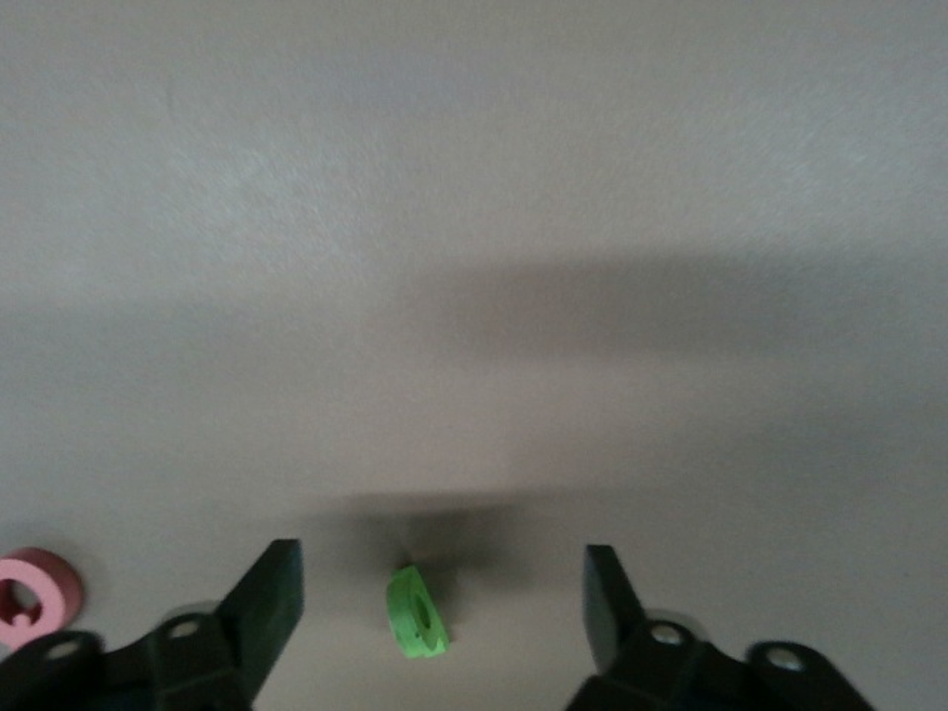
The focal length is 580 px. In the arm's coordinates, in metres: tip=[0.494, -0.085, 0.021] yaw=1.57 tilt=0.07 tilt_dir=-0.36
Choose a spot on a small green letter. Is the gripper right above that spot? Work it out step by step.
Small green letter: pixel (416, 611)
Spot straight below the gripper: (449, 534)
Gap right in the picture ~ -0.010 m
Gap up in the picture ~ -0.021 m
Picture right, in the arm's axes = (cos(yaw), sin(yaw)) = (cos(1.57), sin(1.57)) = (0.001, 1.000)
Picture up, in the arm's axes = (-sin(yaw), cos(yaw)) = (-1.000, 0.001)
Move = gap right * picture right + gap up * picture up = -0.010 * (0.001, 1.000) + (-0.021) * (-1.000, 0.001) = (0.021, -0.010) m
Goal = tip + move = (0.494, -0.085) + (0.021, -0.010) = (0.515, -0.095) m
Length of the move = sqrt(0.021**2 + (-0.010)**2) = 0.023 m
Lined up (within 0.02 m)? 0.023 >= 0.02, so no
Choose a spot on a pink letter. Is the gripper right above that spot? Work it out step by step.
Pink letter: pixel (31, 593)
Spot straight below the gripper: (449, 534)
Gap right in the picture ~ -0.146 m
Gap up in the picture ~ -0.020 m
Picture right, in the arm's axes = (cos(yaw), sin(yaw)) = (cos(1.57), sin(1.57)) = (0.001, 1.000)
Picture up, in the arm's axes = (-sin(yaw), cos(yaw)) = (-1.000, 0.001)
Move = gap right * picture right + gap up * picture up = -0.146 * (0.001, 1.000) + (-0.020) * (-1.000, 0.001) = (0.020, -0.146) m
Goal = tip + move = (0.494, -0.085) + (0.020, -0.146) = (0.514, -0.231) m
Length of the move = sqrt(0.020**2 + (-0.146)**2) = 0.147 m
Lined up (within 0.02 m)? 0.147 >= 0.02, so no
